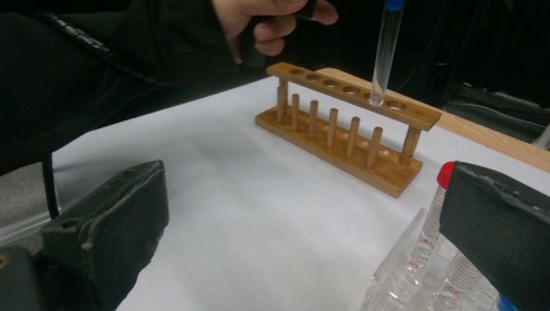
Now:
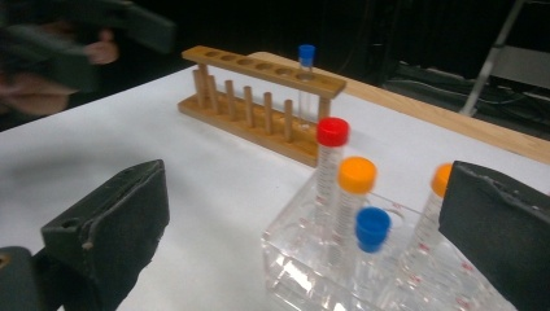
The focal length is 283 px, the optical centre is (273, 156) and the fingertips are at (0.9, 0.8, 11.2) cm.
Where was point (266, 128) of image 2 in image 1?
[347, 152]
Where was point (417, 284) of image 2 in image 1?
out of view
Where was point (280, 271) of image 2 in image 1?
out of view
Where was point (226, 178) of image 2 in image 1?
[304, 198]
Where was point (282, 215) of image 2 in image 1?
[390, 256]
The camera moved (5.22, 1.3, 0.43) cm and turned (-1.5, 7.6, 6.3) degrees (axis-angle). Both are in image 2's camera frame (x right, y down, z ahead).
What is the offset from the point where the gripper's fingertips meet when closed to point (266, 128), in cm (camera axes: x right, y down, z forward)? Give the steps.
Same point in image 1: (347, 152)
Lens distortion: small
Corrected for the turn = (347, 152) rotated by (1.5, -7.6, -6.3) degrees = (307, 139)
Shift in x = 307 - 266 = 41 px
Pixels from centre = 307 - 273 = 34 px
Depth = (focal length * move right - pixels from centre * move ahead) / shift = (283 * 5.22 - 34 * 0.43) / 41 = (1477.26 - 14.62) / 41 = 1462.64 / 41 = 35.7 cm
Right of the camera = (x - centre x) * depth / focal length = (266 - 273) * 35.7 / 283 = -0.9 cm
Down from the camera = (y - centre y) * depth / focal length = (128 - 156) * 35.7 / 283 = -3.5 cm
Offset = (right, down, depth) - fingertips = (-0.9, -3.5, 35.7) - (0.9, 0.8, 11.2) = (-1.8, -4.3, 24.5) cm
Between the fingers? no
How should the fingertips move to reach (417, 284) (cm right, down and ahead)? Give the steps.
Same point in image 1: out of view, so can't triangulate
Depth ≈ 15.8 cm
Right of the camera ≈ 8.1 cm
Down from the camera ≈ 7.3 cm
Offset = (right, down, depth) - fingertips = (8.1, 7.3, 15.8) - (0.9, 0.8, 11.2) = (7.2, 6.5, 4.6) cm
Between the fingers? no
